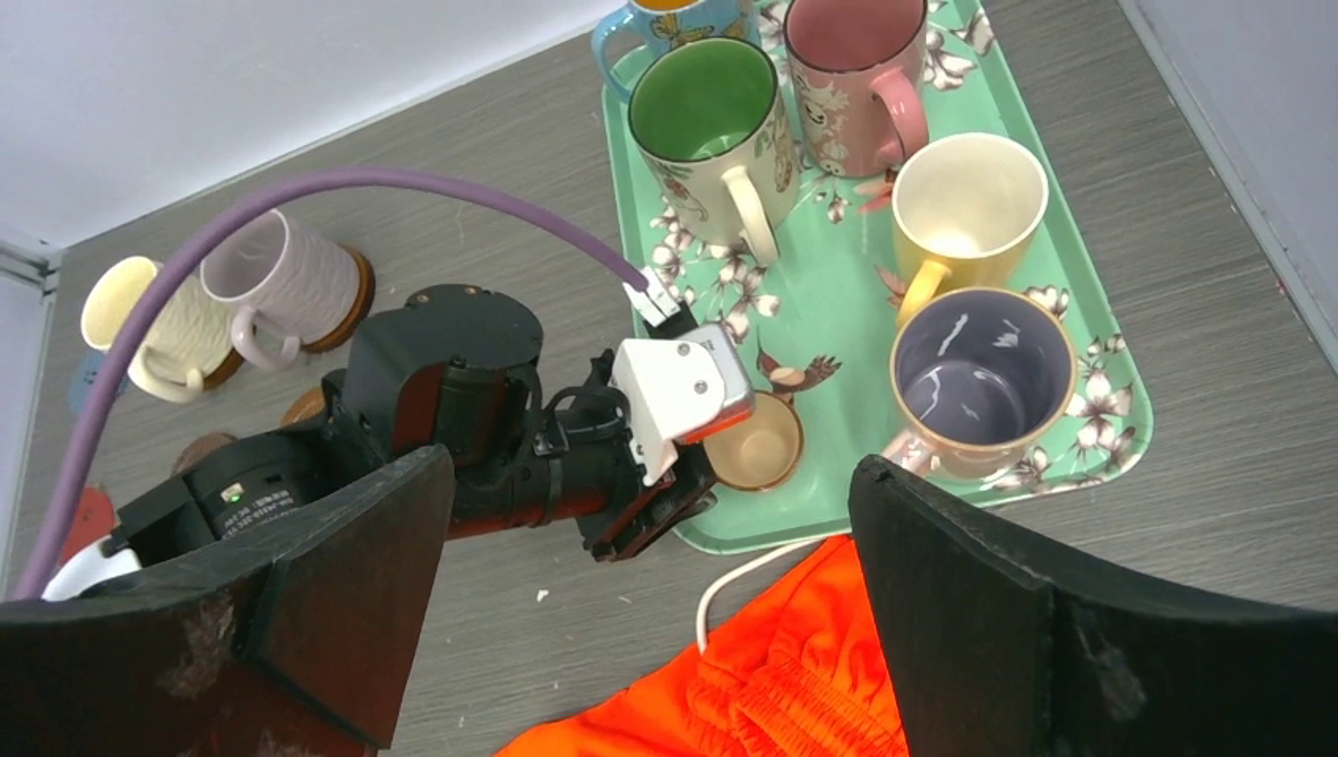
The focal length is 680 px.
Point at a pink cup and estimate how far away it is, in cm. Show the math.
Pixel: (852, 38)
Edges: (796, 88), (918, 87)
Span in pixels = √((918 - 796)² + (88 - 87)²) = 122 px
True span ≈ 7.7 cm
Distance = focal length · true span / span in pixels = 680 · 7.7 / 122 = 42.9 cm
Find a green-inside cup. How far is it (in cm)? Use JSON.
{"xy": [704, 95], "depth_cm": 49.1}
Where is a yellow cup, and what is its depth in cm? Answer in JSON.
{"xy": [972, 188], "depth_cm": 41.7}
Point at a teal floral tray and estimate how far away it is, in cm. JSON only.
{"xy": [805, 311], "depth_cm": 49.7}
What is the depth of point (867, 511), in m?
0.14
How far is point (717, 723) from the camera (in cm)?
38.7
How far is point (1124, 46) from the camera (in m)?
0.49
